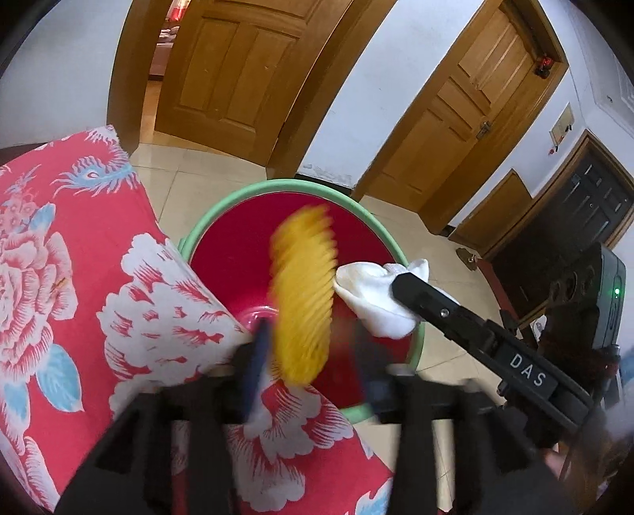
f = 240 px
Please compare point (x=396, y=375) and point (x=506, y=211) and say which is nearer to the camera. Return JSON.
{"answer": "point (x=396, y=375)"}

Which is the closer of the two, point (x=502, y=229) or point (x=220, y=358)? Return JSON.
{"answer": "point (x=220, y=358)"}

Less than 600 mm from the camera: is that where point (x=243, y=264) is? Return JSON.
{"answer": true}

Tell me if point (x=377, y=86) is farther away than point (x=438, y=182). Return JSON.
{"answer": false}

